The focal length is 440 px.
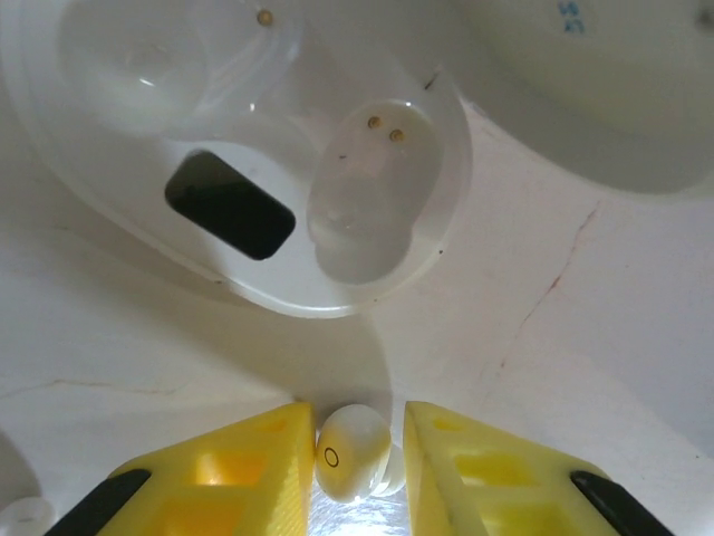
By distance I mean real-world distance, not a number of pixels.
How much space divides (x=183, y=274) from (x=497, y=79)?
0.188 feet

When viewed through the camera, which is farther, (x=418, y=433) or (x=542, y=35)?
(x=418, y=433)

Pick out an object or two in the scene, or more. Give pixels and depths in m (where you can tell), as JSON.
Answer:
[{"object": "white case", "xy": [279, 299], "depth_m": 0.061}, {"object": "lid", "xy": [602, 101]}]

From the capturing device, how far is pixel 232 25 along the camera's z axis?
0.160ft

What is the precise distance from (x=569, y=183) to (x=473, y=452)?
0.057 metres

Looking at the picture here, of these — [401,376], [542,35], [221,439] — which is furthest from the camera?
[401,376]

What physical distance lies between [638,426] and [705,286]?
1.98 inches

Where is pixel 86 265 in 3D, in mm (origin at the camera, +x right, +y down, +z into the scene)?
(-43, 0, 69)

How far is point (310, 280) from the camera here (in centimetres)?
6.1

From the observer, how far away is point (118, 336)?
0.076 meters

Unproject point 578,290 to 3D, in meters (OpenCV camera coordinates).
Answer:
(0.054, 0.005, 0.105)

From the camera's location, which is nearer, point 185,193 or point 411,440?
point 185,193

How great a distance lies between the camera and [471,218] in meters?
0.087

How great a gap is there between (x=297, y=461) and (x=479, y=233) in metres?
0.055

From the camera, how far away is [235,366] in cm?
8.6

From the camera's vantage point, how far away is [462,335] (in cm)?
10.0

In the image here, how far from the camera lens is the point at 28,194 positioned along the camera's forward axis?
0.063 m

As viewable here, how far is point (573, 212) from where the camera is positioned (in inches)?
3.70
